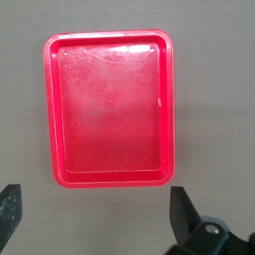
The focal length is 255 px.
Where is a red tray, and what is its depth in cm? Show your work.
Pixel: (110, 111)
Endpoints: (107, 31), (115, 187)
Span in the image = √((115 − 107)² + (187 − 31)²) = 156 px
Actual span ≈ 33.6 cm
Distance from the camera = focal length × actual span / span in the image = 255 × 33.6 / 156 = 54.9 cm
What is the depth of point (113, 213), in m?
0.598
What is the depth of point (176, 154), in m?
0.575
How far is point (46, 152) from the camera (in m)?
0.584
